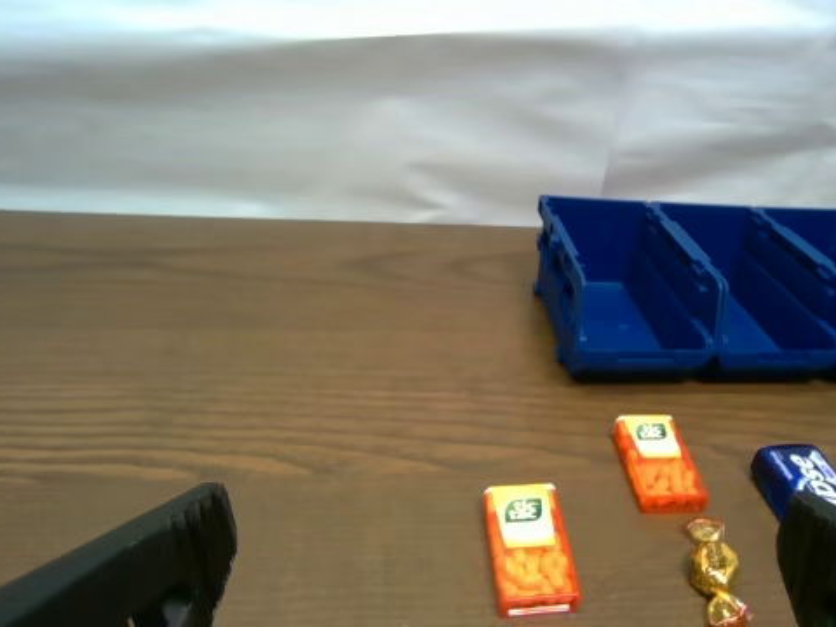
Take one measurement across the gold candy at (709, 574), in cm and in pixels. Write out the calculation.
Physical size: about 2.2 cm
Edge pixels: (690, 579), (735, 568)
Size in the image = sqrt((735 - 690)^2 + (579 - 568)^2) = 46 px
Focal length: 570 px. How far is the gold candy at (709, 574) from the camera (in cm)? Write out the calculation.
Depth = focal length * physical size / size in the image = 570 * 2.2 / 46 = 27.3 cm
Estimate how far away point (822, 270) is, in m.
0.41
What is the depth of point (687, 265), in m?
0.41
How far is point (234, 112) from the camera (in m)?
0.54
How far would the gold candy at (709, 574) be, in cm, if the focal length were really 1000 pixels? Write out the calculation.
Depth = focal length * physical size / size in the image = 1000 * 2.2 / 46 = 47.8 cm
